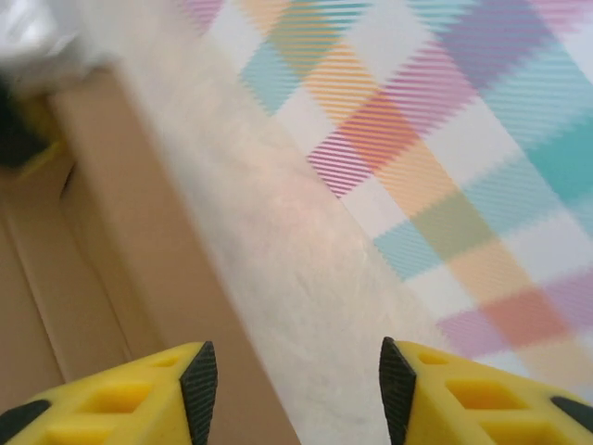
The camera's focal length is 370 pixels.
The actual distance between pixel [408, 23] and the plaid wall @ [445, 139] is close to 15.2 centimeters.
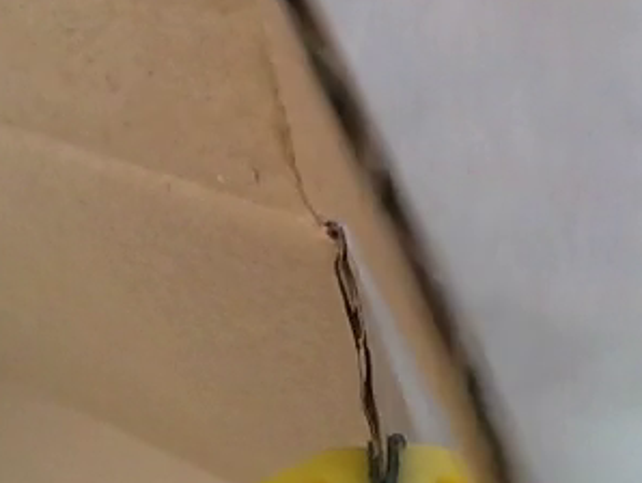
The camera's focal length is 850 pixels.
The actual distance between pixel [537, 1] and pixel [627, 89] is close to 6.5 centimeters.
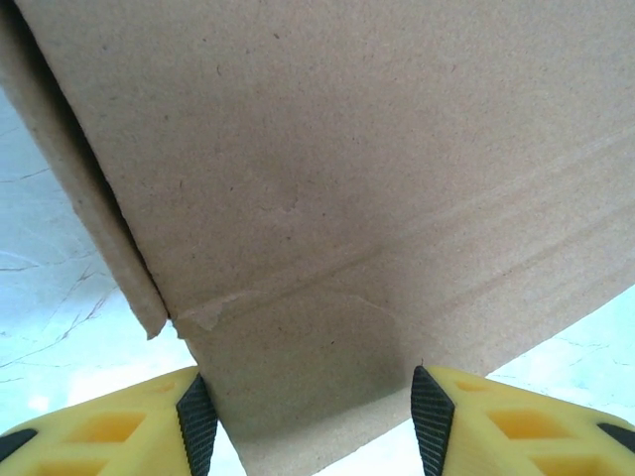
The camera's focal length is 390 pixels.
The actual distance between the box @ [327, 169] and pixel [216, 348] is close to 4.5 centimeters.
